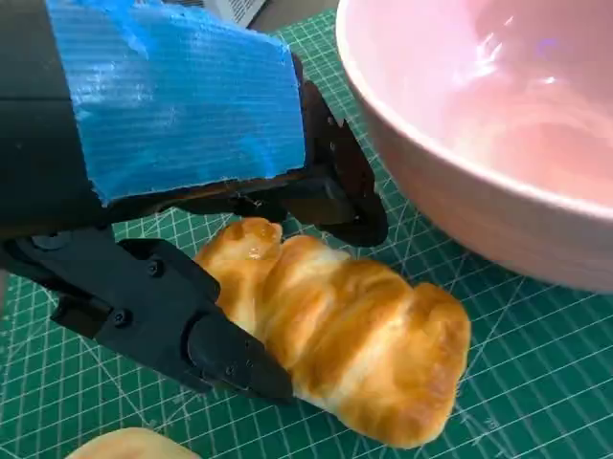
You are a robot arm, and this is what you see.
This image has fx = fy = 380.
- closer: the spot at (29, 363) or the bread at (345, 335): the bread at (345, 335)
- closer: the spot at (311, 294) or the bowl at (479, 143): the spot at (311, 294)
- closer: the spot at (91, 99) or the spot at (550, 423): the spot at (91, 99)
- closer: the spot at (336, 351) or the spot at (321, 51): the spot at (336, 351)
- the spot at (283, 317) distance from viewpoint: 13.4 cm
- est. distance the spot at (550, 423) to the bowl at (479, 143): 13.3 cm
